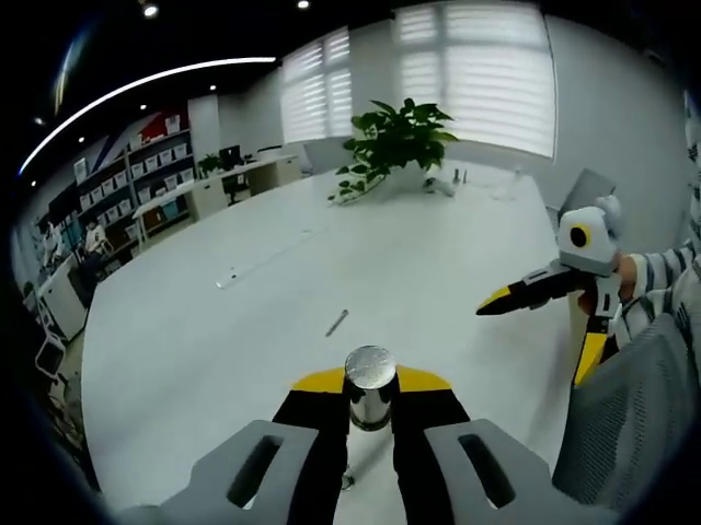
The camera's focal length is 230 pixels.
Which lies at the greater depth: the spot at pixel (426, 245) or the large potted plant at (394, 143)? The large potted plant at (394, 143)
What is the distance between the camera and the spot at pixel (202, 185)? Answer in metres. 2.025 meters
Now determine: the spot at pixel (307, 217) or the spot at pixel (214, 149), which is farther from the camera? The spot at pixel (214, 149)
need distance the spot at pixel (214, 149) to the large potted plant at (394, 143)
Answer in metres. 4.955 meters
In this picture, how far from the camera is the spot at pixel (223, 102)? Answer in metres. 3.490 meters
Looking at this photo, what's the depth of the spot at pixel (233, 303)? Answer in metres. 0.349 meters
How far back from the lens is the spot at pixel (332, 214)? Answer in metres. 0.658 meters
